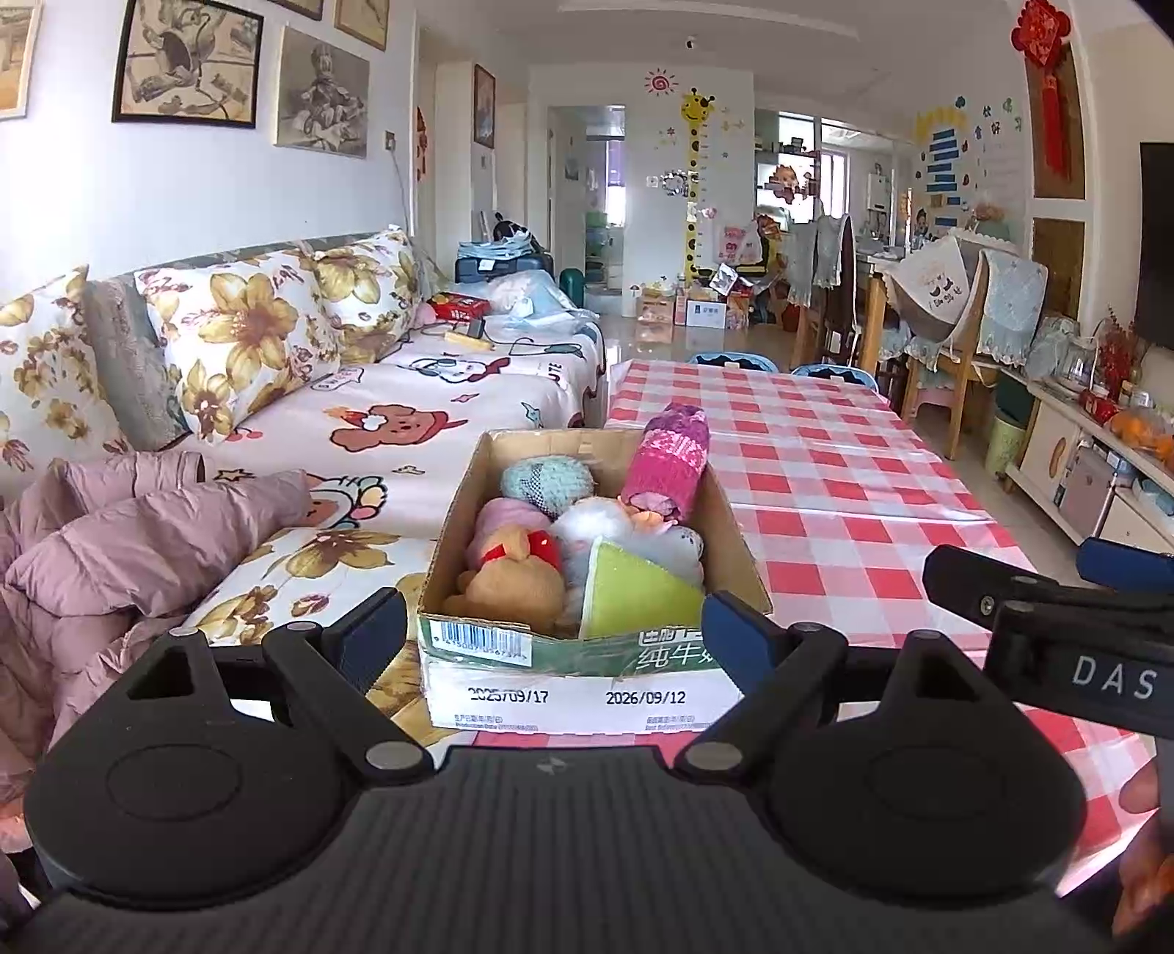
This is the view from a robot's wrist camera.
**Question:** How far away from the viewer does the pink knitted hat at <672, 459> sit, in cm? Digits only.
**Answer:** 42.4

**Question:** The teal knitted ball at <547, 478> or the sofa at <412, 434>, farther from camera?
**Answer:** sofa

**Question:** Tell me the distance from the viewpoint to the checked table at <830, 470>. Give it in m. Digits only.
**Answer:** 0.688

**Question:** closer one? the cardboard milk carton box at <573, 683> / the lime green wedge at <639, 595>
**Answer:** cardboard milk carton box

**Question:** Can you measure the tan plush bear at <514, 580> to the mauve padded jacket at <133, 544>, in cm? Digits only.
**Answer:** 39.2

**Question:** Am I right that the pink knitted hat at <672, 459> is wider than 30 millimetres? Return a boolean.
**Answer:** True

